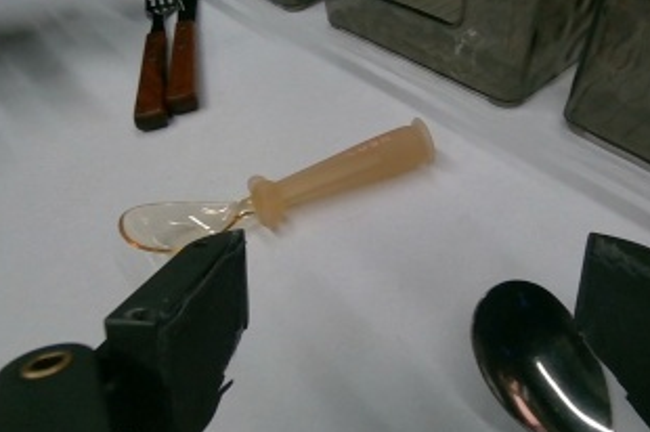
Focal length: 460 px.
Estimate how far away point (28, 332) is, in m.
0.164
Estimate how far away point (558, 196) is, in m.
0.185
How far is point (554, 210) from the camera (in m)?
0.180
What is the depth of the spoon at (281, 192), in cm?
19.0
